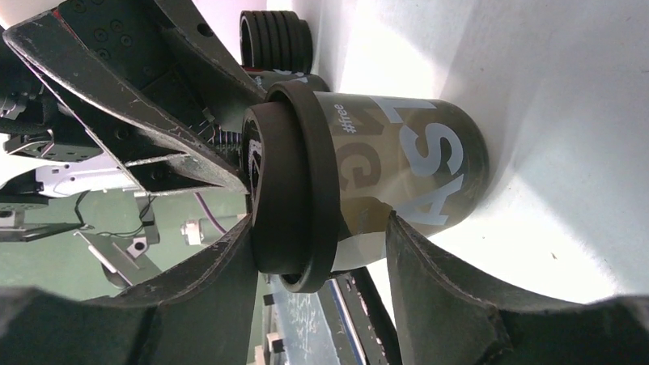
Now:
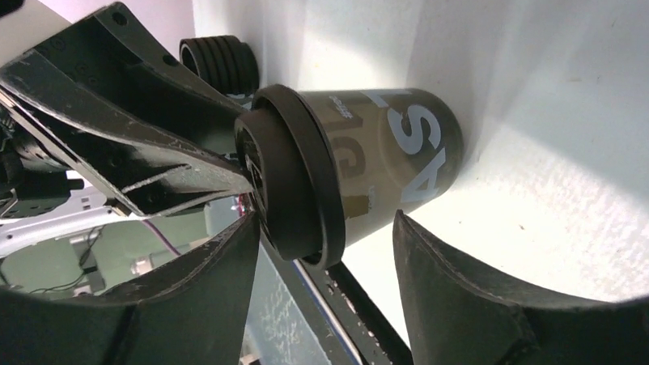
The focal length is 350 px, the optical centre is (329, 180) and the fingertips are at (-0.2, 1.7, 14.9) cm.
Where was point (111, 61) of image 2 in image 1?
[148, 21]
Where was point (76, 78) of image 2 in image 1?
[108, 37]
